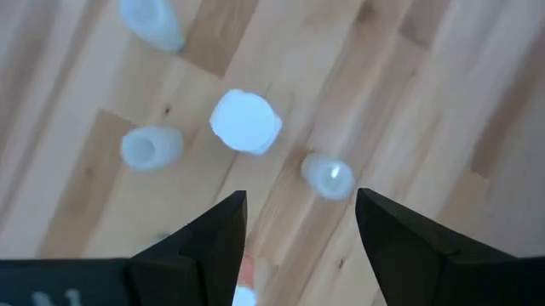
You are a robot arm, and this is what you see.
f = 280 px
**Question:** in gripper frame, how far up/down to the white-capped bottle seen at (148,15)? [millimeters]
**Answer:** The gripper's vertical error to the white-capped bottle seen at (148,15), expressed in its own frame, is 80 millimeters up.

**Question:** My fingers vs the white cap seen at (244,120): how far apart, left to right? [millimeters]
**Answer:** 31 millimeters left, more or less.

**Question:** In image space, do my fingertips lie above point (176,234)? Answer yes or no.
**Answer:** Yes.

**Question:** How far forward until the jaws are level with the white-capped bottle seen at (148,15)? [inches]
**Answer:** The white-capped bottle seen at (148,15) is 4.7 inches ahead.

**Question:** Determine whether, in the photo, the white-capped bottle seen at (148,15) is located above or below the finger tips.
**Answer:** The white-capped bottle seen at (148,15) appears above the finger tips in the photo.

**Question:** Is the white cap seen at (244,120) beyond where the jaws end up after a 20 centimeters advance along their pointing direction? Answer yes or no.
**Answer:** no

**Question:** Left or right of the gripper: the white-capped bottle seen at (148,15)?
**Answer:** Going by the photo, left.

